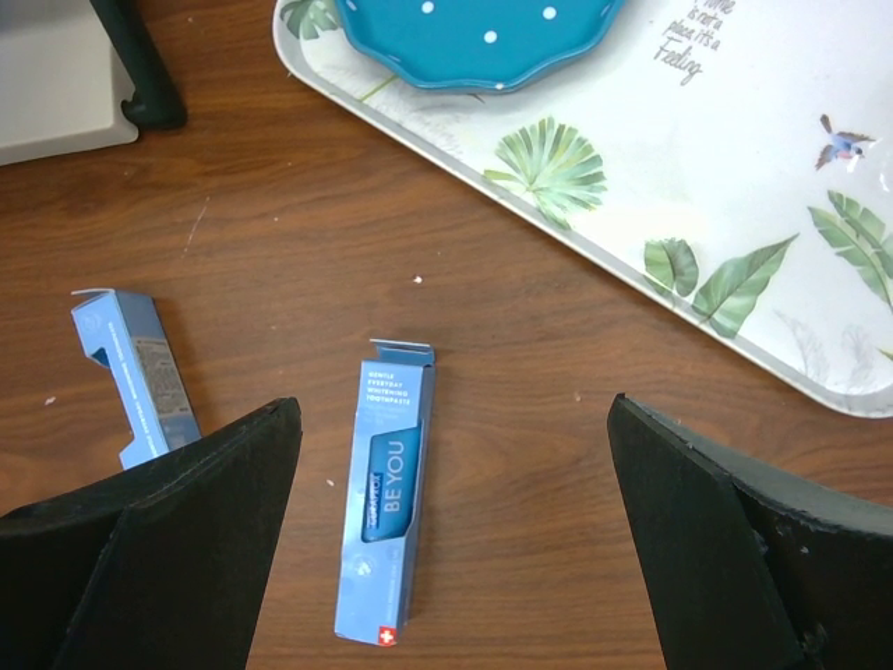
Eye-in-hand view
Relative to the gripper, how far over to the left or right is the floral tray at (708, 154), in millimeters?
right 146 millimetres

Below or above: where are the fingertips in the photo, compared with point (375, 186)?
below

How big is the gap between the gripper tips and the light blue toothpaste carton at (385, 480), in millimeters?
approximately 180 millimetres

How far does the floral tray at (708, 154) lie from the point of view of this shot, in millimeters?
approximately 314 millimetres

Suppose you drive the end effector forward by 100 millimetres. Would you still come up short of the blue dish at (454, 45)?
yes

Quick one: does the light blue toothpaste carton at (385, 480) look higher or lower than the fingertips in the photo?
lower

